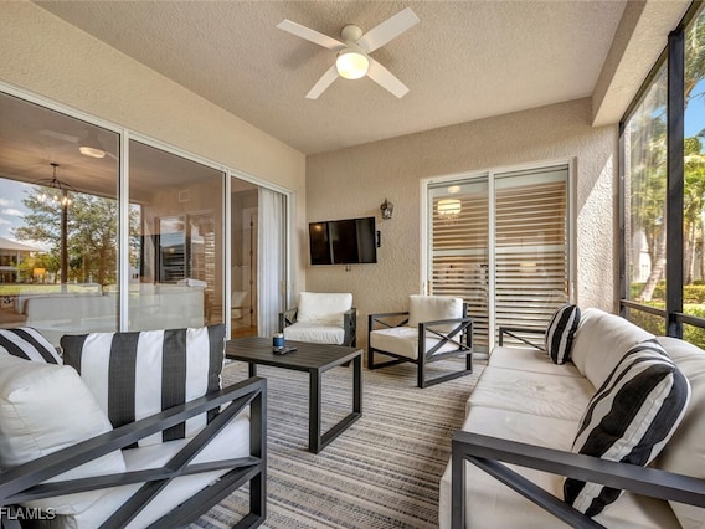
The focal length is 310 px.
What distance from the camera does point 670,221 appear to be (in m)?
1.94

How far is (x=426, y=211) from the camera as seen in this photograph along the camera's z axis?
4.06 m

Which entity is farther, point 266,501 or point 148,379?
point 266,501

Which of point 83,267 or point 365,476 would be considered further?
point 83,267

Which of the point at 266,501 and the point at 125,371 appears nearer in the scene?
the point at 125,371

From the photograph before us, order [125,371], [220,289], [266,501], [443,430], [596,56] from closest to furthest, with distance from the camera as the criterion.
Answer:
[125,371], [266,501], [443,430], [596,56], [220,289]

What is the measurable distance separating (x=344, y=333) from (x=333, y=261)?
122 centimetres

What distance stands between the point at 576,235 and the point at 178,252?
13.8ft

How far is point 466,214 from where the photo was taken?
3877 mm

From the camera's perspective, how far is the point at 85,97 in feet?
8.08

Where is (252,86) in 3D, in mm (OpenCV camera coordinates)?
(-951, -1719, 3058)

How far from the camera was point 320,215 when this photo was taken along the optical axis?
15.5 feet

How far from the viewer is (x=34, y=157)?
2.36 meters

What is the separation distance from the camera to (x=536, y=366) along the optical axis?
2.16m

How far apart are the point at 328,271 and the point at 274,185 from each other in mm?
1420

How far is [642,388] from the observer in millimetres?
844

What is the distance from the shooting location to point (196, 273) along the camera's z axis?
3497 mm

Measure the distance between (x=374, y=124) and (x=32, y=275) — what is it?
3.42 meters

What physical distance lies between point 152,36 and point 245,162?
149cm

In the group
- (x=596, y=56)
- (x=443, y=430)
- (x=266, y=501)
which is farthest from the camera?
(x=596, y=56)

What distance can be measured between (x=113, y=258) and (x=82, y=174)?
0.69m

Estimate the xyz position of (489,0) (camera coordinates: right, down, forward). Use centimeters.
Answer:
(91, -173, 200)

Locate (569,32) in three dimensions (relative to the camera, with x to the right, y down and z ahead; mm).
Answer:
(1626, -1729, 2243)
